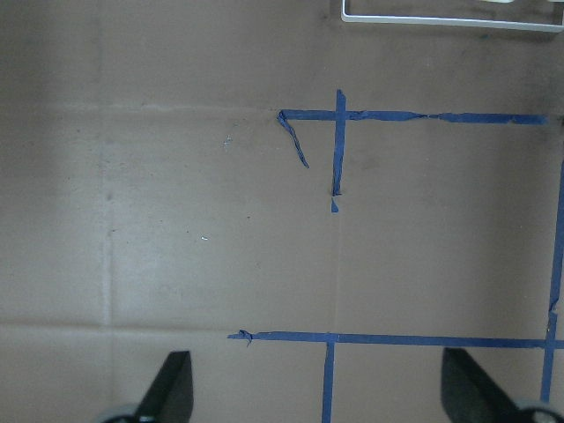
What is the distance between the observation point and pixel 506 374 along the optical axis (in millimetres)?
452

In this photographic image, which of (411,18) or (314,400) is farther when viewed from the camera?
(314,400)

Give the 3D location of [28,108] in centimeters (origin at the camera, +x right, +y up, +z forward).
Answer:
(-27.1, 10.9, 43.4)

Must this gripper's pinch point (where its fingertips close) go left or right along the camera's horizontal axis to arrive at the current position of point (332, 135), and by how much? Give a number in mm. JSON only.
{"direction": "right", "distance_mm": 40}

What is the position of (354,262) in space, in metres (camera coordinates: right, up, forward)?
(0.077, -0.055, 0.444)

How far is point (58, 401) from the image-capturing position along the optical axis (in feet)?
1.527

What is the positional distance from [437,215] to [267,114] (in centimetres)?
21.0

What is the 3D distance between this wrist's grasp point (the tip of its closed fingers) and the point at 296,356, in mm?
313

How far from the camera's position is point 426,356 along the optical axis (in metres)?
0.452

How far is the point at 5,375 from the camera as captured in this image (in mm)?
464

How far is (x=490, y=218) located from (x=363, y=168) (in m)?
0.146

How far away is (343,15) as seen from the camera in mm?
414

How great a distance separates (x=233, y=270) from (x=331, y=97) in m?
0.213

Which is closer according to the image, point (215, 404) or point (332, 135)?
point (332, 135)

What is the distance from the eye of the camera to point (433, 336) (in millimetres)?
450

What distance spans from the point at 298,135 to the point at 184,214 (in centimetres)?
14.9

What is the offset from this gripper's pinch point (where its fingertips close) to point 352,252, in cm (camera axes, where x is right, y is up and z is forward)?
(6.2, 1.3, 28.3)

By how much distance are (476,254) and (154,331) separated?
36.2 centimetres

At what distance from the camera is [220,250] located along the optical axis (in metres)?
0.446

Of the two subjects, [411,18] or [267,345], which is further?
[267,345]

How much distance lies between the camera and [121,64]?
42.8cm

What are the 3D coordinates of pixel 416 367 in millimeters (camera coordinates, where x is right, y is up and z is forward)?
(147, -172, 454)

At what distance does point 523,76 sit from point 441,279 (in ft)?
0.750

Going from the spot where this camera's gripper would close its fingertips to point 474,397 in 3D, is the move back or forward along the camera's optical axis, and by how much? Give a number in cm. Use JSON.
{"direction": "back", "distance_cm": 4.0}

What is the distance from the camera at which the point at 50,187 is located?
0.442 metres
